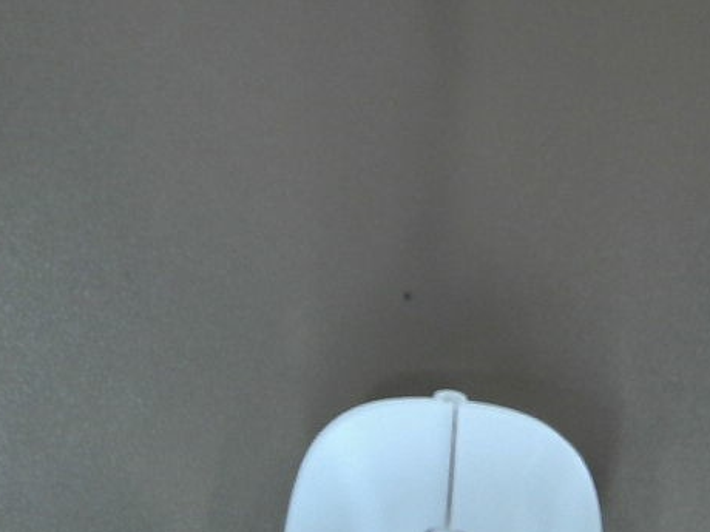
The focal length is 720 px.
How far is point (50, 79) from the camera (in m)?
0.135
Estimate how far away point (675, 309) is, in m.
0.142
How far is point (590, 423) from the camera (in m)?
0.148
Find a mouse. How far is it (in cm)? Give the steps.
Location: (446, 517)
Edges: (287, 514), (599, 514)
Size in the image = 599 - 287 = 312 px
Real size: about 6.0 cm
Distance from the camera = focal length * real size / size in the image = 720 * 6.0 / 312 = 13.8 cm
